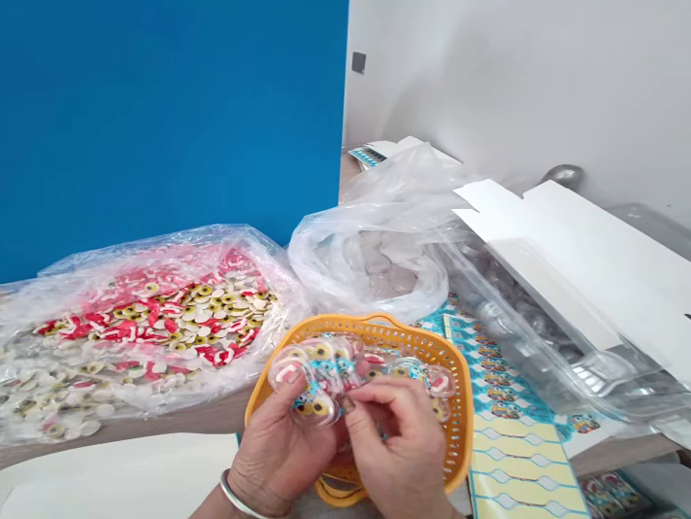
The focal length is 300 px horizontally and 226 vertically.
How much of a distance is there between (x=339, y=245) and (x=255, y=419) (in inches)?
14.02

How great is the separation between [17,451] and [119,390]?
0.147 m

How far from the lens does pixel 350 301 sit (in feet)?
1.527

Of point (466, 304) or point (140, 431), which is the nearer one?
point (140, 431)

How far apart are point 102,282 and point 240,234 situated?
25.7 cm

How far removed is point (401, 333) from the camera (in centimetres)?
42.0

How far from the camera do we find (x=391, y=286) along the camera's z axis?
1.945ft

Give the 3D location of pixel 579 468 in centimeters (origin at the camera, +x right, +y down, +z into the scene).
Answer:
(28.1, 33.4, 35.6)

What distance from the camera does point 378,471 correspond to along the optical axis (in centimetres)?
20.9

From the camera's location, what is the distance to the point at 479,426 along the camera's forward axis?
384mm

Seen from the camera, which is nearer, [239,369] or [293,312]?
[239,369]

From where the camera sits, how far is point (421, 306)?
0.501 m

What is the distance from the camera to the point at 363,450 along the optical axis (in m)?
0.221

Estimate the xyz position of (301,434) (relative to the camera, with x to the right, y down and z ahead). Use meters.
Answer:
(-0.040, 0.212, 0.258)

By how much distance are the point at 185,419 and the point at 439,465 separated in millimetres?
337

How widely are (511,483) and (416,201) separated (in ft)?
1.778

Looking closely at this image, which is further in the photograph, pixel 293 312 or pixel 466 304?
pixel 466 304

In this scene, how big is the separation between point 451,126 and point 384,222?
688 mm

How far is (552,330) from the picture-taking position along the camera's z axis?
43.4cm

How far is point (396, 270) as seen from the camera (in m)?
0.614

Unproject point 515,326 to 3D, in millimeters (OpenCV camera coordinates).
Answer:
(237, 126, 431)
